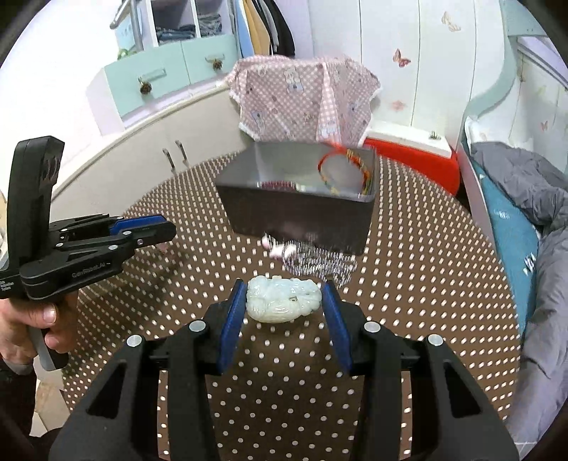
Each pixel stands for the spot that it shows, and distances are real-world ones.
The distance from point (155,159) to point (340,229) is 78.1 cm.
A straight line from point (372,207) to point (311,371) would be 13.1 cm long.
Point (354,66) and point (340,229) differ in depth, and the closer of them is point (340,229).
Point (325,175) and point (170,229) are 17.8 cm apart.
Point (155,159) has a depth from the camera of 68.8 cm.
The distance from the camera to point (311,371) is 13.4 cm.
